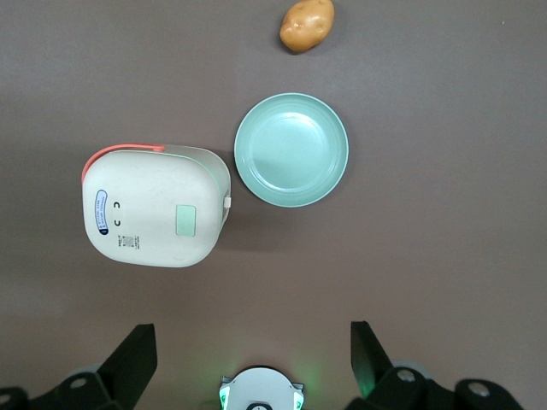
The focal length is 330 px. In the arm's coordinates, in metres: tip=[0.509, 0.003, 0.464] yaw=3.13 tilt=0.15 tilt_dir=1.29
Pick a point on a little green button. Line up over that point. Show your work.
Little green button: at (185, 211)
Where the gripper would land: (282, 166)
Gap right in the image ≈ -0.126 m
Gap up in the image ≈ -0.029 m
Image right, in the arm's axes = (cos(yaw), sin(yaw)) = (cos(3.13), sin(3.13)) = (-1.000, 0.012)
Image up, in the arm's axes = (-sin(yaw), cos(yaw)) = (-0.012, -1.000)
Move = gap right · image right + gap up · image up = -0.126 · (-1.000, 0.012) + (-0.029) · (-0.012, -1.000) = (0.126, 0.027) m
Goal = tip + move = (0.509, 0.003) + (0.126, 0.027) = (0.635, 0.030) m
Length of the move = √(0.126² + 0.027²) = 0.129 m
Lined up already (within 0.02 m)? 0.129 ≥ 0.02, so no
